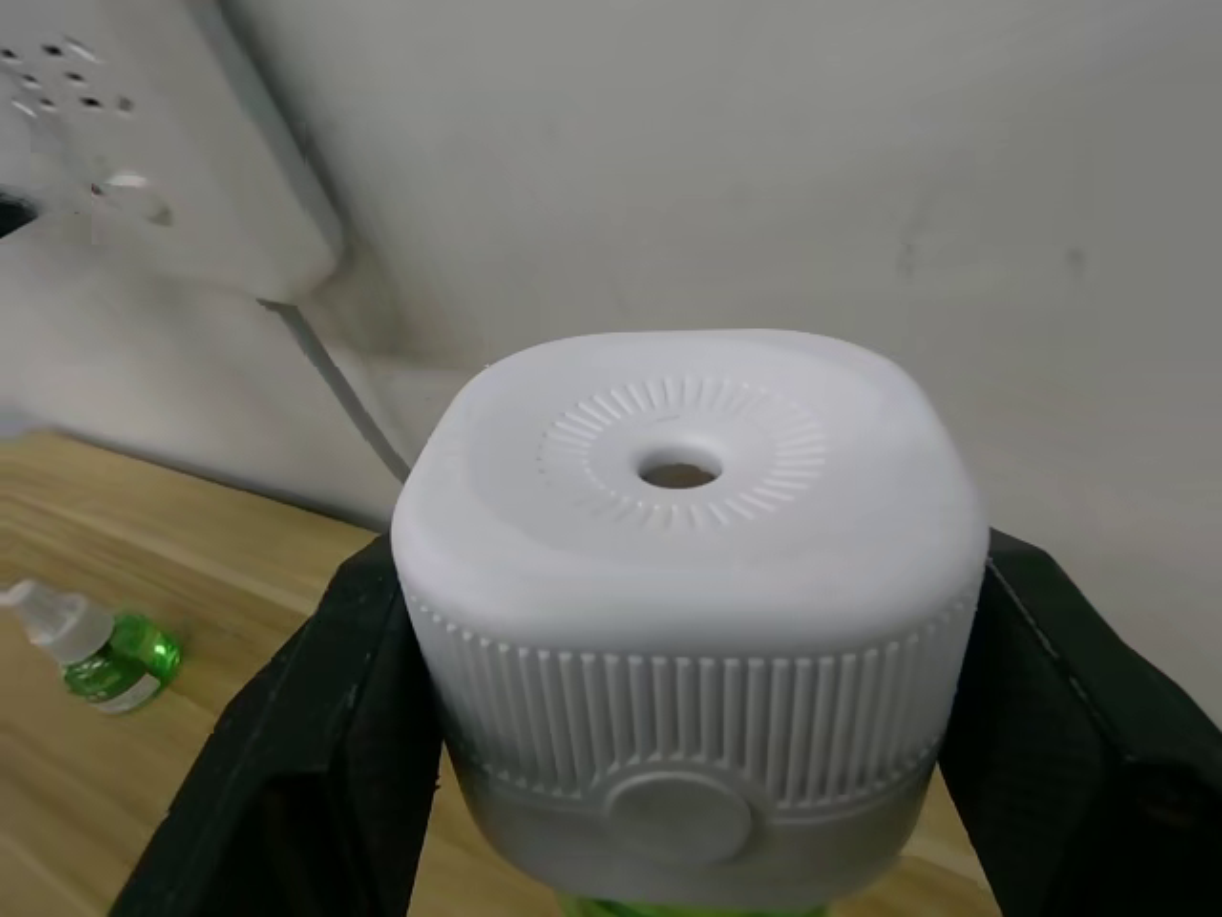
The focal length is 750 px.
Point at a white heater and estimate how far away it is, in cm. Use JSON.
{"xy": [688, 612], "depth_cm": 5.8}
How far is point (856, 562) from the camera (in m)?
0.06
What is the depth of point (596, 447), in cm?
7.9
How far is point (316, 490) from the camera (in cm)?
42.6
